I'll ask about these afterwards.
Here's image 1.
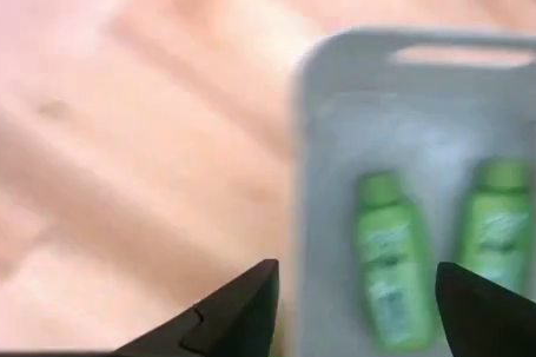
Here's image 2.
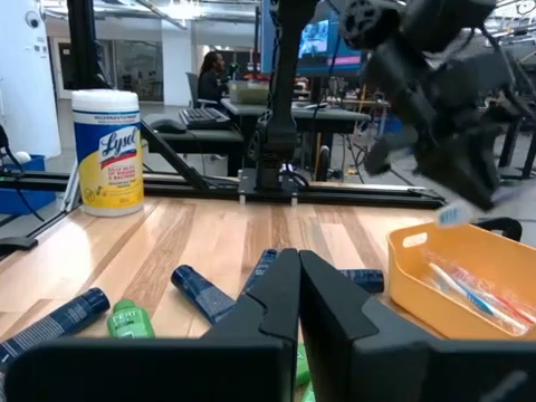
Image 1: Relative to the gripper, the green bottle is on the right.
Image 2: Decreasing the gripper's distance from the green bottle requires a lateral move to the left.
